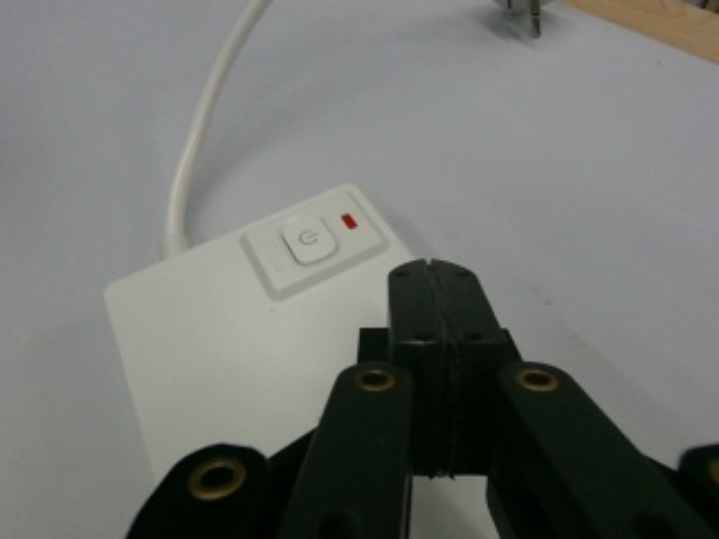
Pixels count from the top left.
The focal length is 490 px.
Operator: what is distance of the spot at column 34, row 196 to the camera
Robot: Its depth is about 8 inches.
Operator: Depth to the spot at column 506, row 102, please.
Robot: Around 9 inches.
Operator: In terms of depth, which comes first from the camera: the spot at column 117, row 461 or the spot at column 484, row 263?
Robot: That would be the spot at column 117, row 461.
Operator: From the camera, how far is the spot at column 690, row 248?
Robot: I'd estimate 7 inches.
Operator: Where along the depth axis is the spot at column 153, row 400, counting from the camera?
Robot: Depth: 5 inches.
